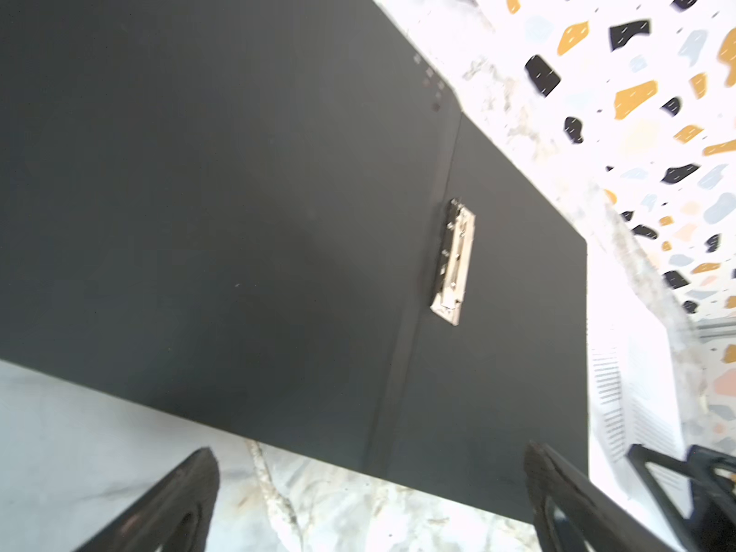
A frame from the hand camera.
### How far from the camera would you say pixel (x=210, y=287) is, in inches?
5.6 in

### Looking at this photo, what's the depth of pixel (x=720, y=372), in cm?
62.6 cm

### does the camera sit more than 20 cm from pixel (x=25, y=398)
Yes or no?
no

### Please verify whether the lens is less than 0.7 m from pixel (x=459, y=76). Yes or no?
yes

